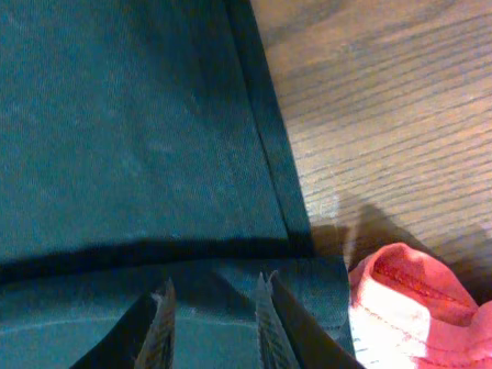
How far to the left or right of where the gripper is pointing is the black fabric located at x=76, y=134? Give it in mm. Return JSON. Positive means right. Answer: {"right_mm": -58}
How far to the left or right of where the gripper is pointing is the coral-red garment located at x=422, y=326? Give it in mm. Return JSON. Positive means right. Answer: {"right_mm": 80}
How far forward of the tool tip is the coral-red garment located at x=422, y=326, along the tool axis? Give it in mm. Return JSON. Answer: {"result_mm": 27}
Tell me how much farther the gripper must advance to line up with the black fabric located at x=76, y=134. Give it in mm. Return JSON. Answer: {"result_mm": 69}
